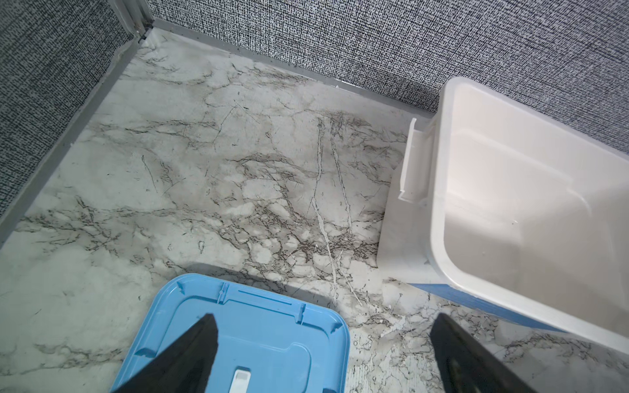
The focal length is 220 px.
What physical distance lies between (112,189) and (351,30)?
0.455 m

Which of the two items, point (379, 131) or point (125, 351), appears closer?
point (125, 351)

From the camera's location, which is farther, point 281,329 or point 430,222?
point 281,329

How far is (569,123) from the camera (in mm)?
492

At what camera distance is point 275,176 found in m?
0.359

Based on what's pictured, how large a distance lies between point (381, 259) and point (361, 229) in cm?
5.9

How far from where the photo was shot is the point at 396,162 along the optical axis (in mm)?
421

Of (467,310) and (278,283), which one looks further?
(467,310)

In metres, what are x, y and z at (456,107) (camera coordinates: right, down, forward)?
(0.170, -0.113, 0.282)

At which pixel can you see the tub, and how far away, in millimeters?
(439, 203), 196 millimeters

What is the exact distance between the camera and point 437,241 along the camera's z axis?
0.184m

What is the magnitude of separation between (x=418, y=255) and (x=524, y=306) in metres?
0.087

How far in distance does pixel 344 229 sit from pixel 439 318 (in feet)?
0.871

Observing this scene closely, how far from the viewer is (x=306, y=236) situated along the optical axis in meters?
0.336

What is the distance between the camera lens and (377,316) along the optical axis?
1.054 feet

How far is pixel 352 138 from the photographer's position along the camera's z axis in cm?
41.7

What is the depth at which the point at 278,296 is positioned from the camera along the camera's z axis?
28.8 cm

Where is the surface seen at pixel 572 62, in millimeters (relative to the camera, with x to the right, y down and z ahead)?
(443, -235, 392)
